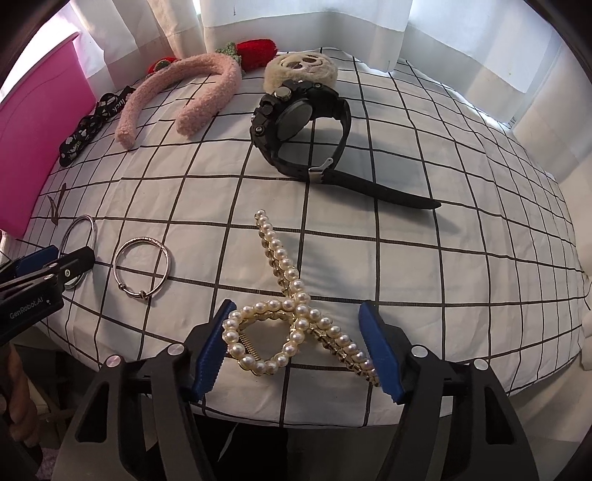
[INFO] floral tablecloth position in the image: no floral tablecloth in this image
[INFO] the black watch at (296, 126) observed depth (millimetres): 145
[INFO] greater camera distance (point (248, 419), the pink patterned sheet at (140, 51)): no pink patterned sheet in view
